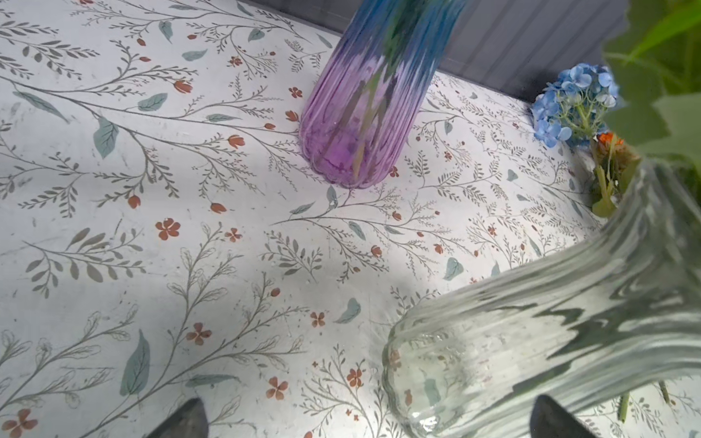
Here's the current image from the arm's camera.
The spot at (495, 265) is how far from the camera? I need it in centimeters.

36.7 cm

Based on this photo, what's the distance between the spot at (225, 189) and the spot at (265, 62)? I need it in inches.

7.3 in

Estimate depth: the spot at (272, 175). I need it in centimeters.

31.4 cm

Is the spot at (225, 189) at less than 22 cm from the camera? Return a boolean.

false

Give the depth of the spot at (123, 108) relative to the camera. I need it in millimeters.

292 mm

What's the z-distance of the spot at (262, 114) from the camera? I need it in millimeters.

352 mm

